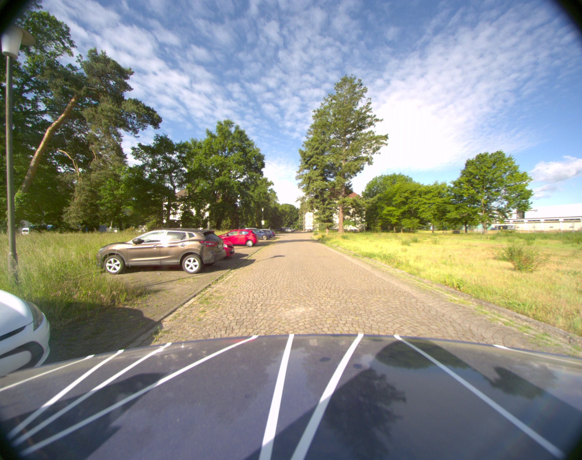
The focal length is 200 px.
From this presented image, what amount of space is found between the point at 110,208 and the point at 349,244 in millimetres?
62214

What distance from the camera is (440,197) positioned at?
39975 mm

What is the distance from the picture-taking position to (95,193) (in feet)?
70.1

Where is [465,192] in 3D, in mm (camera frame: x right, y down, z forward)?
(23180, -5303, 27348)

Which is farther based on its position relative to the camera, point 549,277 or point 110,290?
point 549,277

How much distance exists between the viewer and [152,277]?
23.4 ft

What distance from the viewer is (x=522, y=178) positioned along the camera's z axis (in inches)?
979

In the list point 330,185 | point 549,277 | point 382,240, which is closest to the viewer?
point 549,277

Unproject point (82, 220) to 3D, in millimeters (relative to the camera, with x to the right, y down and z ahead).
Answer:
(-22125, -1200, 21538)

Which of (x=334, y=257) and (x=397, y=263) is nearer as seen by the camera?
(x=397, y=263)

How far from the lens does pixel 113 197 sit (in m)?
45.9

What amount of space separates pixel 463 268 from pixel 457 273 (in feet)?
5.45

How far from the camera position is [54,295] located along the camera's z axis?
378cm

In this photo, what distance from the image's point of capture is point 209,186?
50126 millimetres

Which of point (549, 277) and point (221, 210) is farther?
point (221, 210)

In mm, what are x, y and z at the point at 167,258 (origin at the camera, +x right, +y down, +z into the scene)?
(-4236, 877, 6923)

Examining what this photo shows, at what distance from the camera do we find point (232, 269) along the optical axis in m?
8.43

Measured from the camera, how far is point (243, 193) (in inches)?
1795

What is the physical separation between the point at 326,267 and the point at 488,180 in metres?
30.8

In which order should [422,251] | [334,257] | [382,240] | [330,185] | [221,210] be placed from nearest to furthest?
1. [334,257]
2. [422,251]
3. [382,240]
4. [330,185]
5. [221,210]

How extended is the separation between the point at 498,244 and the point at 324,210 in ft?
85.8

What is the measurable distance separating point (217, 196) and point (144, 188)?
1592cm

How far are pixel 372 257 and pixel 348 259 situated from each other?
1178mm
